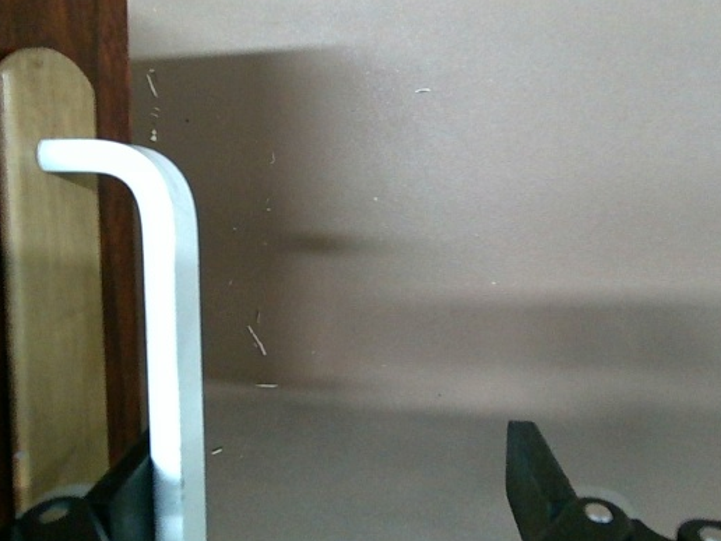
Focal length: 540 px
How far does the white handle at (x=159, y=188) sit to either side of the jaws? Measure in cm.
3.8 cm left or so.

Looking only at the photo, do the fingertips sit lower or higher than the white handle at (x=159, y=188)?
The fingertips are lower in the photo.

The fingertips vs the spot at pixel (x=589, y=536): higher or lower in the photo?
In the photo, the fingertips appear higher than the spot at pixel (x=589, y=536).

